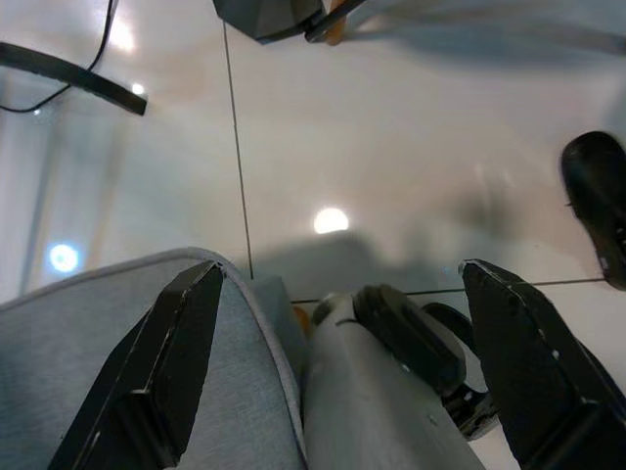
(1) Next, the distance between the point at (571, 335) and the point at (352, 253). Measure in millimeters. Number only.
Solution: 512
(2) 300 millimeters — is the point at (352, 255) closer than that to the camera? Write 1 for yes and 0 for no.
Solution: 0
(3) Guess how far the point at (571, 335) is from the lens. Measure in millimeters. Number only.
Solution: 76
